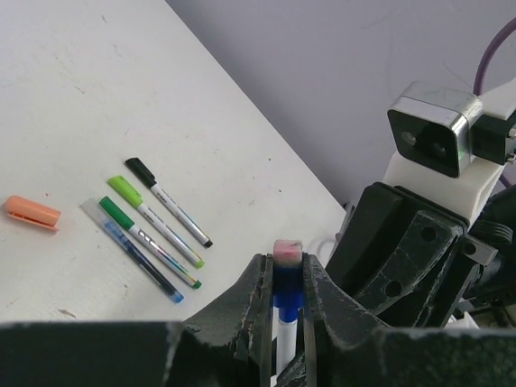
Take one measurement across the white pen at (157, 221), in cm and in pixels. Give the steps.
Real size ≈ 13.9 cm
Edges: (113, 177), (202, 266)
Apparent size = √((202 - 113)² + (266 - 177)²) = 126 px
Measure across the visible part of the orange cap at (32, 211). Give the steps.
Real size ≈ 2.0 cm
Edges: (29, 223), (36, 202)
Apparent size = √((36 - 29)² + (223 - 202)²) = 22 px
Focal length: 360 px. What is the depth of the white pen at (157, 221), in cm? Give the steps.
Depth = focal length × real size / apparent size = 360 × 13.9 / 126 = 39.7 cm
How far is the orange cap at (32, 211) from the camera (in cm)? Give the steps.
Depth = focal length × real size / apparent size = 360 × 2.0 / 22 = 32.7 cm
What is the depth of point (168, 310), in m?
0.371
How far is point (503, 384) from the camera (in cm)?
3.0
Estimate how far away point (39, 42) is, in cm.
40.5
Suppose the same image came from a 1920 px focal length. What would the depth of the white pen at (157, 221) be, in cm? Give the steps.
Depth = focal length × real size / apparent size = 1920 × 13.9 / 126 = 211.8 cm
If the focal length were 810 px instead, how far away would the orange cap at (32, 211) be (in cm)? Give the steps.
Depth = focal length × real size / apparent size = 810 × 2.0 / 22 = 73.6 cm
